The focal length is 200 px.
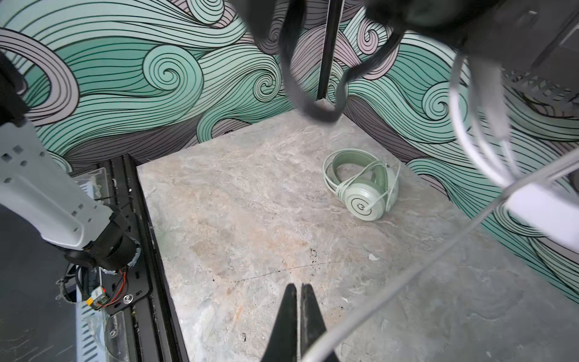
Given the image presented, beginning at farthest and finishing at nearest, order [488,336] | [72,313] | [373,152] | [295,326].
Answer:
1. [373,152]
2. [488,336]
3. [72,313]
4. [295,326]

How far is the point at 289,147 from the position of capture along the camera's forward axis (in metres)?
0.679

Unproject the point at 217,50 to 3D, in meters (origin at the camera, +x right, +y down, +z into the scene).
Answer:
(-0.228, -0.339, 0.576)

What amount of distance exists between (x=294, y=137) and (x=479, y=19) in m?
0.624

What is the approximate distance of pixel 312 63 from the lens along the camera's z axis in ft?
2.571

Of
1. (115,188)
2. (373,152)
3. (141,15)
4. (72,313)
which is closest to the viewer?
(72,313)

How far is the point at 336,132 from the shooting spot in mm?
745

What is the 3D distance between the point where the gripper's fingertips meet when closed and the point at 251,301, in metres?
0.373

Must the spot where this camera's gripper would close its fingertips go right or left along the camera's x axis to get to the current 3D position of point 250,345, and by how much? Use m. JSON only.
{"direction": "left", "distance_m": 0.085}

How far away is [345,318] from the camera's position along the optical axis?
401 millimetres

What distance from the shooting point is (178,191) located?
0.549m

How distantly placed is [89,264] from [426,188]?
2.614 feet

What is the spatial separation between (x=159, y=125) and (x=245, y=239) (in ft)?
1.414

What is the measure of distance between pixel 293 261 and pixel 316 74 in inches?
27.12

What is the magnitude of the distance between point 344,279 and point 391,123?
497 millimetres

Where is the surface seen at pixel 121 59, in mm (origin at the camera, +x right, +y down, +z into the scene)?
(-412, -259, 475)

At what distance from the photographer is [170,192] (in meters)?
0.545

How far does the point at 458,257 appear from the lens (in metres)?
0.493

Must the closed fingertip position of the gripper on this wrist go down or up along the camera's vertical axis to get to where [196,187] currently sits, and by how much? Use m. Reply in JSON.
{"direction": "up", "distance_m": 0.026}

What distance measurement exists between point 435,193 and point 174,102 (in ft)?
2.654

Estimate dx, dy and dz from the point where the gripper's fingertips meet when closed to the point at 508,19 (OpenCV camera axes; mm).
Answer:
(94, -116, -5)

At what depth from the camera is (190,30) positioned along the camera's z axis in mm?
513

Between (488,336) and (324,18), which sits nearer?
(488,336)

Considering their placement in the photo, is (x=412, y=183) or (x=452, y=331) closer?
(x=452, y=331)

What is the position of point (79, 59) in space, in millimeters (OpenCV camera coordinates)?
(-471, -239, 438)

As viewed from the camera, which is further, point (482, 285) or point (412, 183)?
point (412, 183)

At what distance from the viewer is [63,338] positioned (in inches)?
13.88
